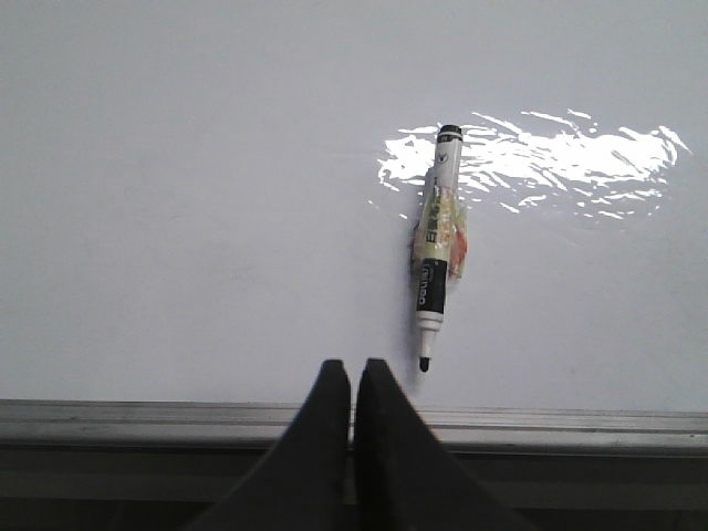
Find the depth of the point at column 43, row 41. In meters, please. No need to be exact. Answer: The depth is 0.33 meters.
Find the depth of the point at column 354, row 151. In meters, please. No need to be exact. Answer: The depth is 0.32 meters.
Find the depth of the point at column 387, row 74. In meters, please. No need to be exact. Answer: The depth is 0.34 meters.
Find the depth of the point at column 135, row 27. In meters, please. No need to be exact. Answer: The depth is 0.34 meters.
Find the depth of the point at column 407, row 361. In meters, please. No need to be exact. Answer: The depth is 0.28 meters.
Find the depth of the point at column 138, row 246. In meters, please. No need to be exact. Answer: The depth is 0.29 meters.
